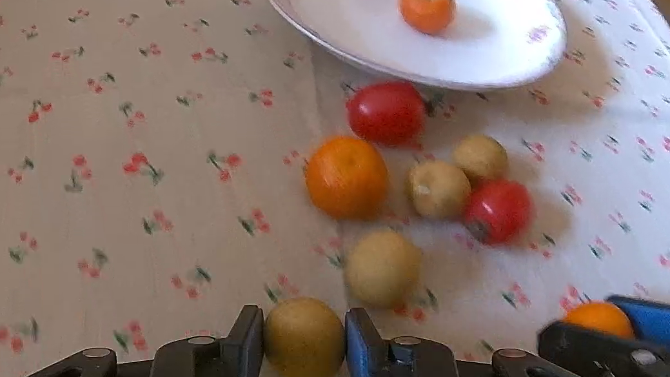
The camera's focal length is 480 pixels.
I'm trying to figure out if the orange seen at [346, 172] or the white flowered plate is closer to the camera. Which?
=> the orange
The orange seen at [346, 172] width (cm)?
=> around 3.3 cm
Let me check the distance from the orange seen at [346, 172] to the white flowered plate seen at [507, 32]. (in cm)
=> around 16.9 cm
